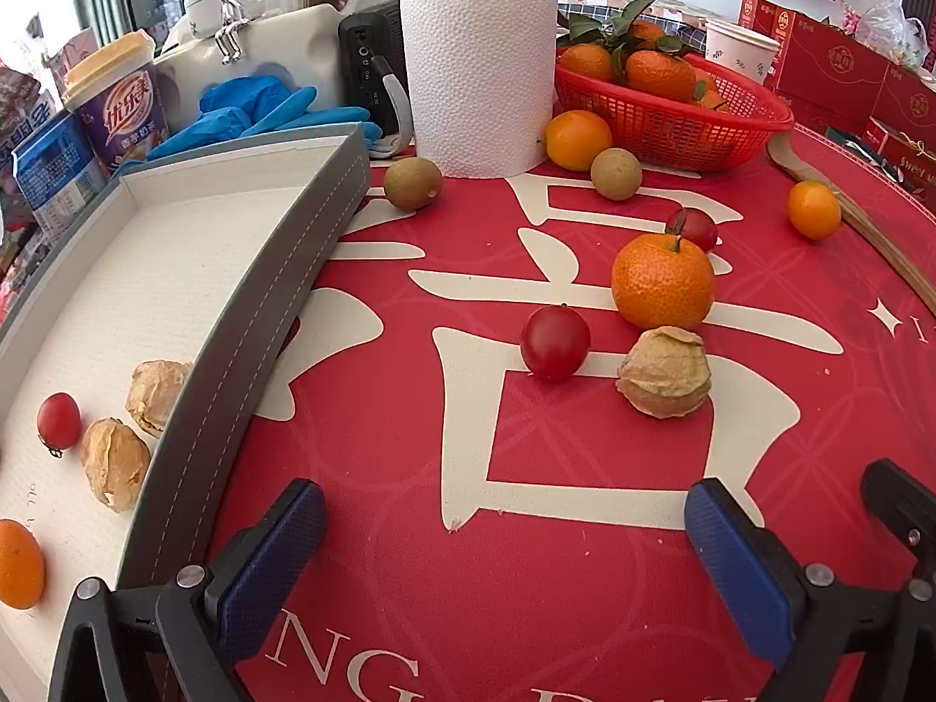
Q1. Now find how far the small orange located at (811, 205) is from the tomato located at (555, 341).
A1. 171 millimetres

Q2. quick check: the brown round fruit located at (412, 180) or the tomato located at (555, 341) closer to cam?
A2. the tomato

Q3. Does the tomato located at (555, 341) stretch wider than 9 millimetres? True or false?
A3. true

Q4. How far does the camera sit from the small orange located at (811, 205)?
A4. 171 millimetres

